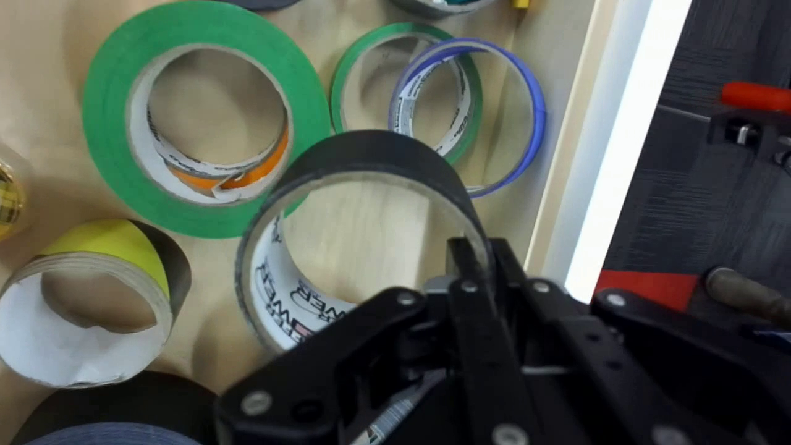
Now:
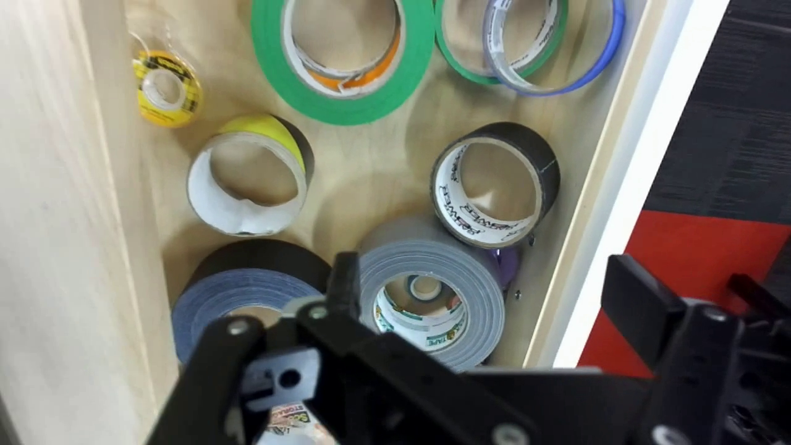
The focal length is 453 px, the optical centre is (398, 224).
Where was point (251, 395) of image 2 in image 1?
on the gripper
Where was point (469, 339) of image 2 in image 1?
out of view
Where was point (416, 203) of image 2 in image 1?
hidden
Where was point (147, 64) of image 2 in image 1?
out of view
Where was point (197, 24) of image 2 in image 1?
[19, 111]
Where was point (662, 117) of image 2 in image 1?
[598, 227]
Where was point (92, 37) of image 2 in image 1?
out of view
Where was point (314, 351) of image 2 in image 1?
on the gripper
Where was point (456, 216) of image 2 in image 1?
hidden
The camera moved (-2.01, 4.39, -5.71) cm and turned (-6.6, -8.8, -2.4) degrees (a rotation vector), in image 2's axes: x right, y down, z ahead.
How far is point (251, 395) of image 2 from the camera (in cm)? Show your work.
Match in image 1: it moves with the camera, so can't triangulate
Depth: about 10.8 cm
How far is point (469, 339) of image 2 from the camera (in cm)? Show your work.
Match in image 1: out of view, so can't triangulate
Depth: about 37.9 cm
